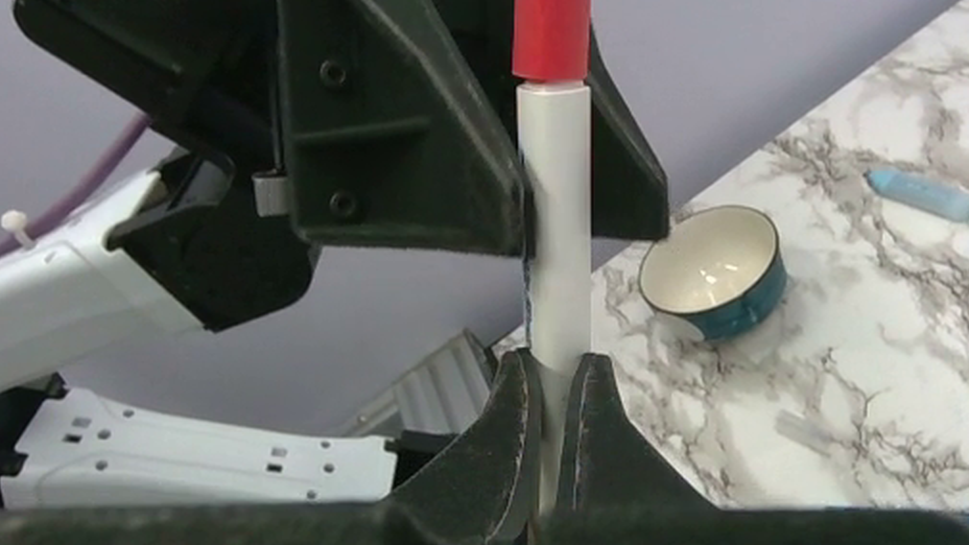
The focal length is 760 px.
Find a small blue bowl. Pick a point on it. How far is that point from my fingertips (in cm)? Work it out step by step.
Where the fingertips would meet: pixel (565, 374), depth ≈ 14.9 cm
Small blue bowl: pixel (712, 279), depth ≈ 60.9 cm
Forward = object depth − fingertip depth = 60.9 − 14.9 = 46.0 cm
Right of the fingertips ≈ 10.0 cm
Down from the fingertips ≈ -1.6 cm
Straight-line distance = √(forward² + right² + down²) = √(46.0² + 10.0² + (-1.6)²) = 47.1 cm
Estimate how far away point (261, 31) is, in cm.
23.9
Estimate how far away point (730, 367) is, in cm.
58.2
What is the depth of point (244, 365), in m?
0.698
